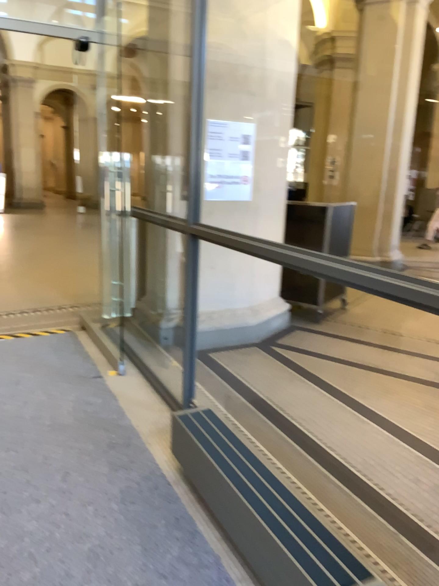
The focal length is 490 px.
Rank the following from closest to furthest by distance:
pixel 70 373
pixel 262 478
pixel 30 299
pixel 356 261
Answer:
1. pixel 356 261
2. pixel 262 478
3. pixel 70 373
4. pixel 30 299

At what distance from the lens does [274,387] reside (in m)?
3.46

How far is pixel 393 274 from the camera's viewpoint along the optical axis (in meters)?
1.39

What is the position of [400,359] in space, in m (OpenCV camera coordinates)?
(1.49, 0.56, 4.07)

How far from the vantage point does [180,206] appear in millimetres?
3641

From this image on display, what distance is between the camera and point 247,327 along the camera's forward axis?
170 inches

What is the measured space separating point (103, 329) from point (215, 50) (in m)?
2.49

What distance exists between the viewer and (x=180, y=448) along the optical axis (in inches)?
88.8

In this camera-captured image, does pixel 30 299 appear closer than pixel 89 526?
No

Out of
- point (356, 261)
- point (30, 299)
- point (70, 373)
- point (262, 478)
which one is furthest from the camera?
point (30, 299)

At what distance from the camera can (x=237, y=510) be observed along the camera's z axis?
69.7 inches

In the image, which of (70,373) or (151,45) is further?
(151,45)

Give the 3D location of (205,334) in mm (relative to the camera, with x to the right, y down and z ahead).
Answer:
(-123, 359, 4125)

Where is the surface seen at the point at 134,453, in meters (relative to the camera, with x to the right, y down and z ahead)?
(-0.44, 0.83, 2.52)

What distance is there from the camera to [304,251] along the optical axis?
1.72 metres

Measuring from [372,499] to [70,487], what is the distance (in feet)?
4.54

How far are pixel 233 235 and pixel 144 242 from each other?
86.1 inches

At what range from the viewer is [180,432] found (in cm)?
225

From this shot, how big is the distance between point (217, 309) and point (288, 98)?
1865 mm

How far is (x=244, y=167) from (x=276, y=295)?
131 centimetres

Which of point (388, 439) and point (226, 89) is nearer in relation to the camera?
point (388, 439)

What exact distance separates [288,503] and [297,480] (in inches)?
9.4

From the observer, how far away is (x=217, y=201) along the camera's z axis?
398 centimetres
